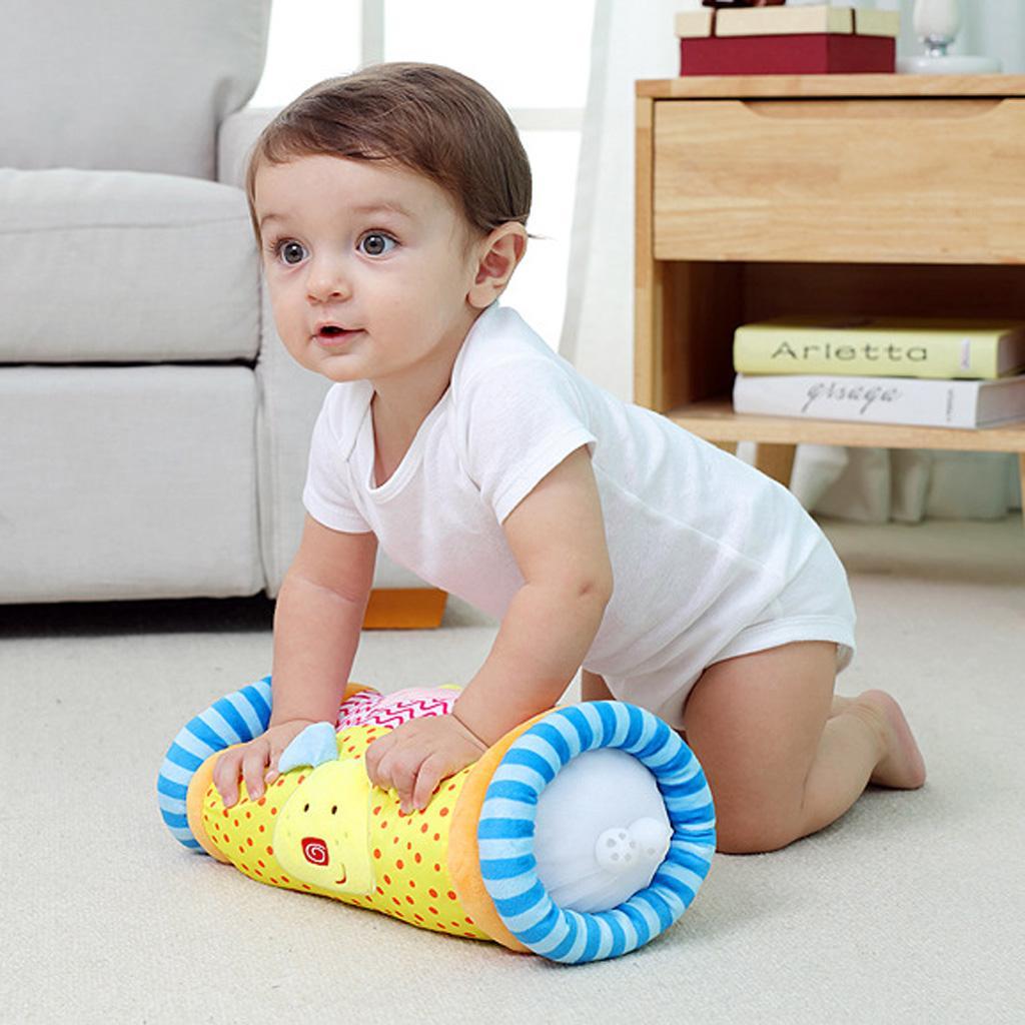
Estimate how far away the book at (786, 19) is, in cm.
254.5
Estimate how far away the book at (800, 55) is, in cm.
254.6
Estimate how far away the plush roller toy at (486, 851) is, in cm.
169.4
